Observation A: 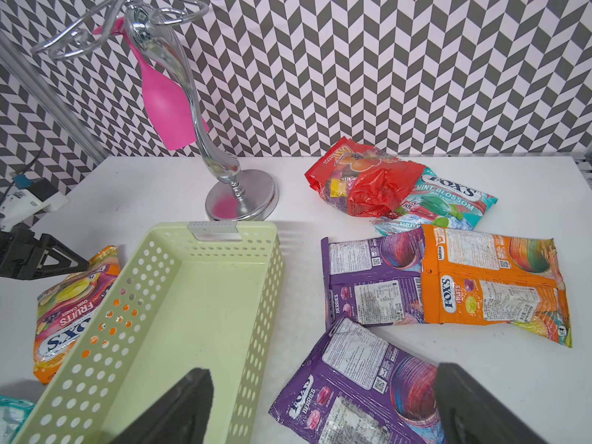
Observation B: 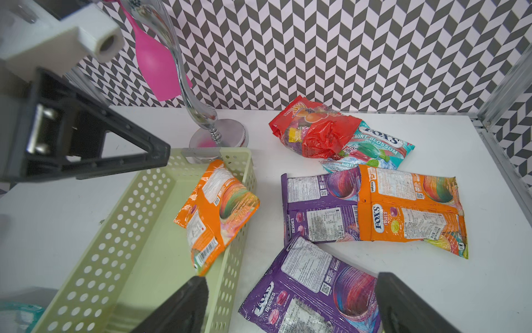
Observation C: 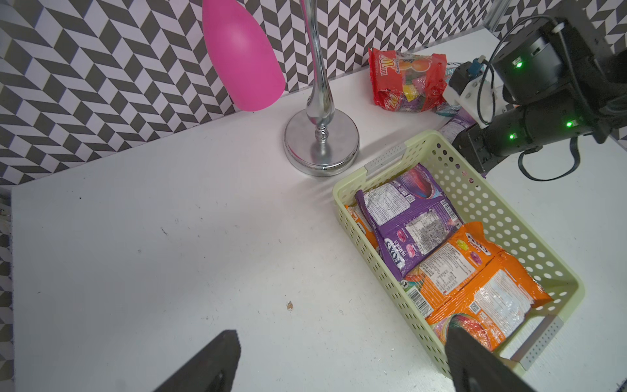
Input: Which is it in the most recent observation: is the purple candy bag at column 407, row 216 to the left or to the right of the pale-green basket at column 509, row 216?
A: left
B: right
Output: A
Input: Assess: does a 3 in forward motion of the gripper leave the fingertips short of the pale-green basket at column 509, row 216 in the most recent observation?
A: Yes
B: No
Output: A
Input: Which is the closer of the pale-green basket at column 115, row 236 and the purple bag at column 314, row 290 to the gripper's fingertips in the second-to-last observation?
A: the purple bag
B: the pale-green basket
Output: A
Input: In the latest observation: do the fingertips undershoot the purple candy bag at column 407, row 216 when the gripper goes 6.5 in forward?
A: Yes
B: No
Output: A
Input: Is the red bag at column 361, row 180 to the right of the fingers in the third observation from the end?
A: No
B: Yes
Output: B
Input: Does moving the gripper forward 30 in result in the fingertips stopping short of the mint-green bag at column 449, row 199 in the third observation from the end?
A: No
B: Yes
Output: A
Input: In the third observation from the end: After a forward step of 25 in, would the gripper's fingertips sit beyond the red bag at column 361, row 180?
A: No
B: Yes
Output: B
